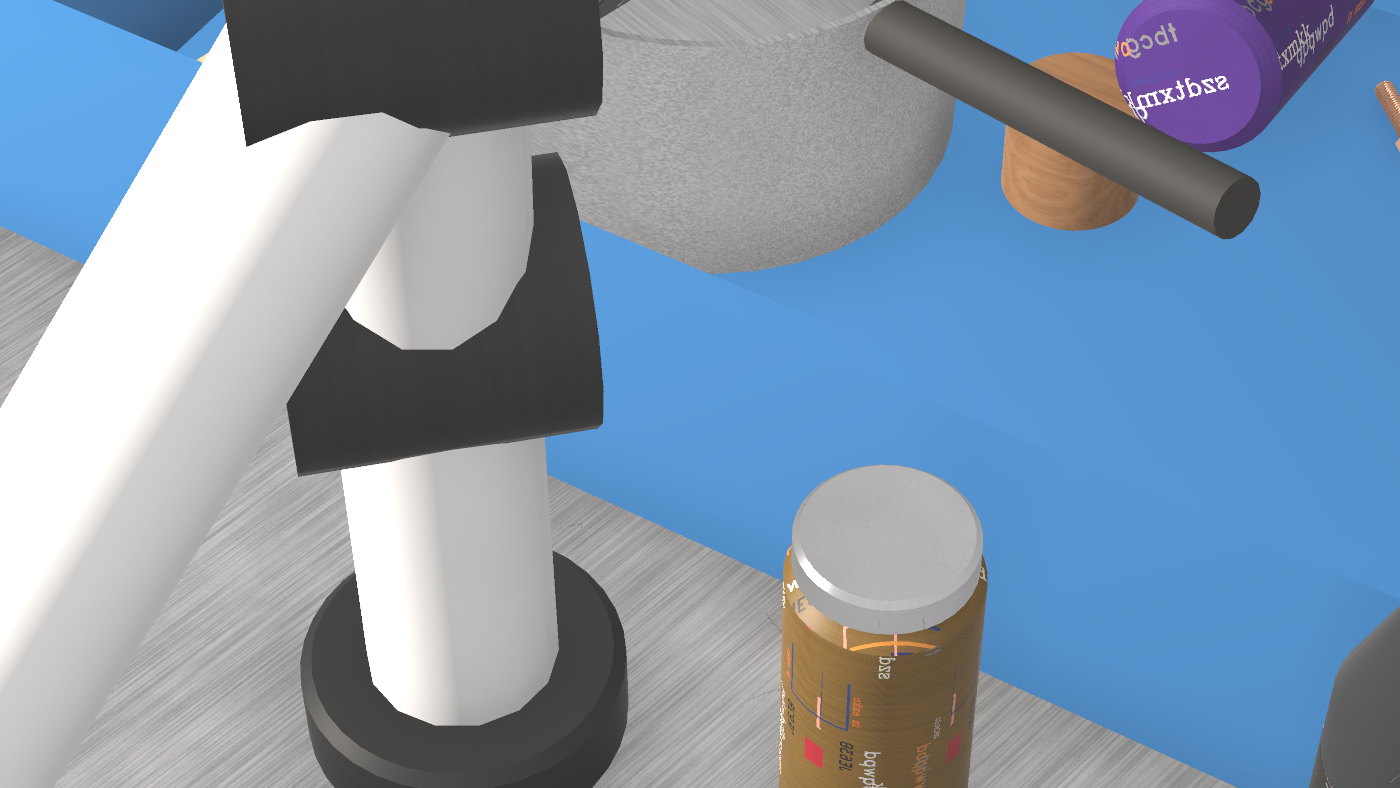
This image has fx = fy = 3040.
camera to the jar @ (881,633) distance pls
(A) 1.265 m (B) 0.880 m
B
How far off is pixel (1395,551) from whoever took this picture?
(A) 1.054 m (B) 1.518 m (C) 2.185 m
A
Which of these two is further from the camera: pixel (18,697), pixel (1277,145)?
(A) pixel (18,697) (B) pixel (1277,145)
B
